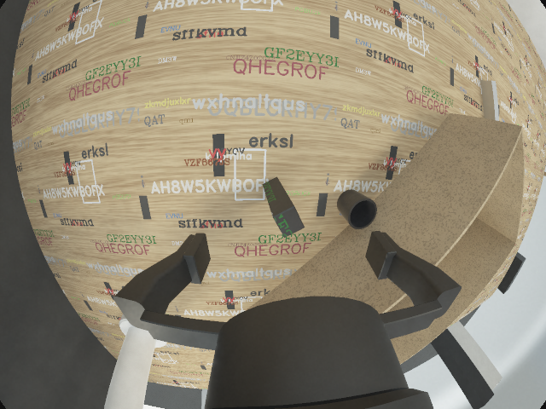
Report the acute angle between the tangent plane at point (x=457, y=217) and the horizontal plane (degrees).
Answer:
90
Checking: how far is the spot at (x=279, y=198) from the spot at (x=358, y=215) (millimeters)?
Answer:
114
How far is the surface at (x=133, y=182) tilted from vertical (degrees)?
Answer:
90
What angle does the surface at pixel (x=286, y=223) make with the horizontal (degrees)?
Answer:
0
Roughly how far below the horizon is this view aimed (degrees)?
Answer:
66
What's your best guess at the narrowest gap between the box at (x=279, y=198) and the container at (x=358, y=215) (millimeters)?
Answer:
59
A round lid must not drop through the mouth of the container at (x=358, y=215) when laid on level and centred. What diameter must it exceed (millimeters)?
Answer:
31
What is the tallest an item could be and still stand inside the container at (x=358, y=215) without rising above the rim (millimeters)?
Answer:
26
